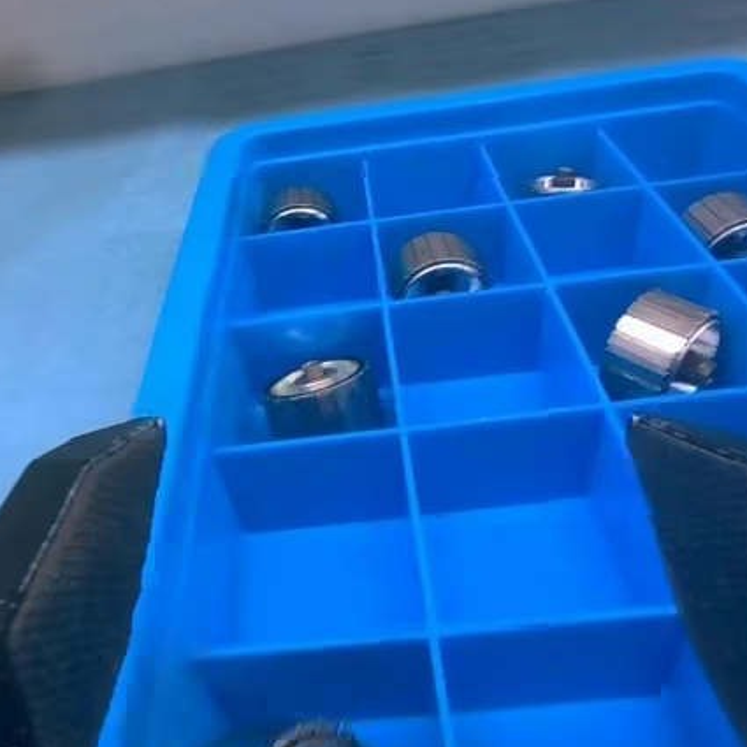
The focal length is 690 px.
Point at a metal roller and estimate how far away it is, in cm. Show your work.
Location: (661, 348)
Endpoints: (610, 334), (713, 368)
Size in the image = √((713 - 610)² + (368 - 334)²) = 108 px
Real size ≈ 3.1 cm
Depth = focal length × real size / size in the image = 690 × 3.1 / 108 = 19.8 cm
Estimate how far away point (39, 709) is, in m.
0.062
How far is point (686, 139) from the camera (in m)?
0.286
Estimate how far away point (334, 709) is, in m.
0.148
